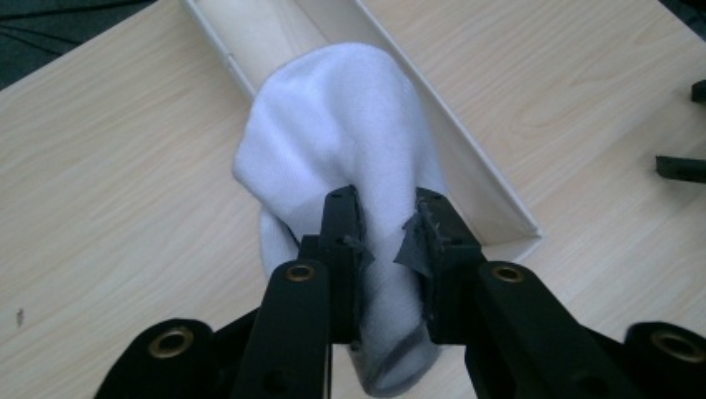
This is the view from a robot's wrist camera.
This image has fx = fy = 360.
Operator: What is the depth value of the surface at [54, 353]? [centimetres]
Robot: about 30.7 cm
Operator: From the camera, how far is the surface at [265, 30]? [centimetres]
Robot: about 36.8 cm
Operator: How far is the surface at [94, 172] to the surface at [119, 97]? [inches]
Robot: about 3.1 in
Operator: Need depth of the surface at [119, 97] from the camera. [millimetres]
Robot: about 361 mm
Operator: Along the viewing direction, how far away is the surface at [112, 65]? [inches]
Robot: about 14.6 in
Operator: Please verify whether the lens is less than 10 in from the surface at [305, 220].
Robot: yep
